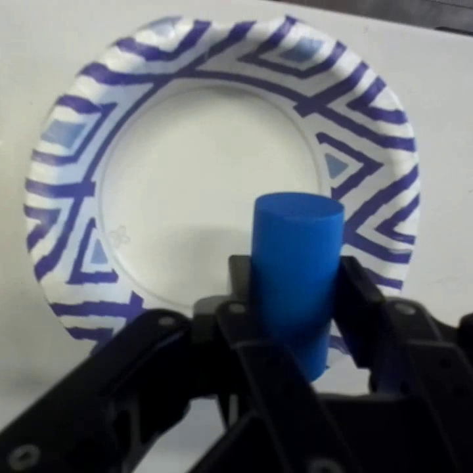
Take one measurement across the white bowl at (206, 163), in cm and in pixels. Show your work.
Real size ≈ 14.2 cm
Edges: (25, 198), (413, 133)
Apparent size = √((413 − 25)² + (198 − 133)²) = 393 px
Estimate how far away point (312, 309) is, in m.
0.15
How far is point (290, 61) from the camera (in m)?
0.17
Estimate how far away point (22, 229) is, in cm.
20.7
